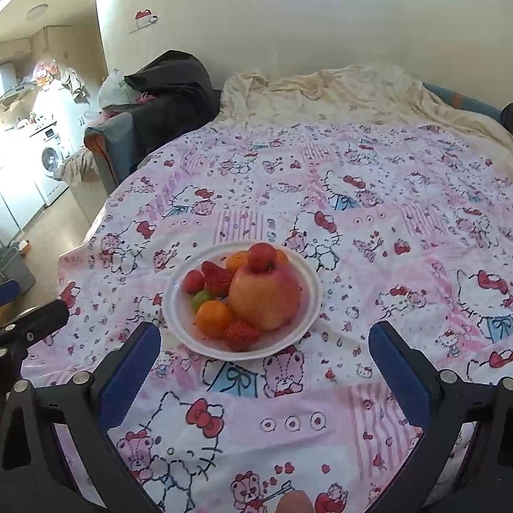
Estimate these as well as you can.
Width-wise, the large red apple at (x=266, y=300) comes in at 0.081 m.
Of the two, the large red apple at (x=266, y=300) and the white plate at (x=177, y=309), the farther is the white plate.
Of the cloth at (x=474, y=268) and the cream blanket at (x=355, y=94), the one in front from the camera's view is the cloth.
